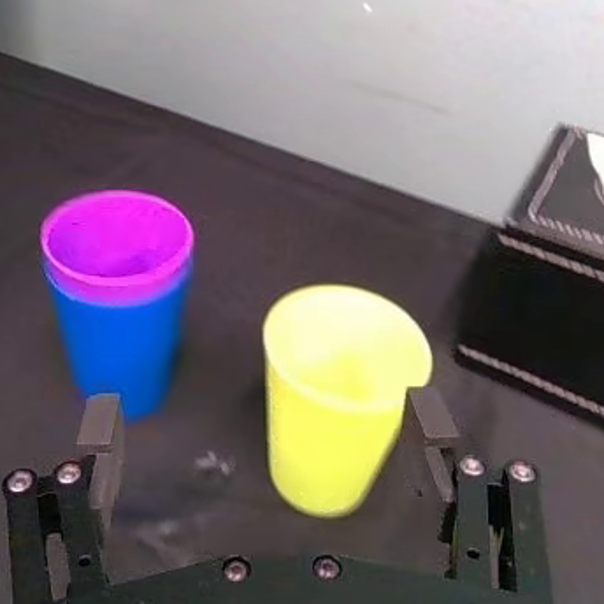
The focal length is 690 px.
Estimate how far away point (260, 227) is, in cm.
46.4
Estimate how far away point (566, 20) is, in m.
0.630
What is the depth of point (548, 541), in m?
0.288
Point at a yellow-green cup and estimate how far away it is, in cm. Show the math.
Position in the image: (346, 352)
Edge pixels: (344, 287), (354, 510)
Apparent span = √((354 - 344)² + (510 - 287)²) = 223 px
Actual span ≈ 9.4 cm
Depth = focal length × actual span / apparent span = 690 × 9.4 / 223 = 29.1 cm
